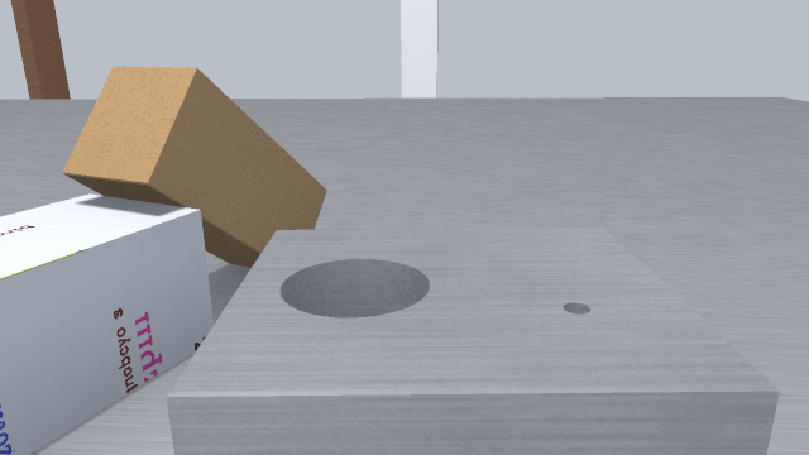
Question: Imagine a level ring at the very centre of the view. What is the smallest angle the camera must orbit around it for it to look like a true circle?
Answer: 73°

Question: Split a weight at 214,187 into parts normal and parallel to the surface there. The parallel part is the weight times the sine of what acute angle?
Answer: 90°

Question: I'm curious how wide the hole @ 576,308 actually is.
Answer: 0.4 cm

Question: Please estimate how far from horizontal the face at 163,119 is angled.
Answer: 52°

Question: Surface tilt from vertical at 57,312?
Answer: 0°

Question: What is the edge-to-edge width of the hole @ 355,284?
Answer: 2.6 cm

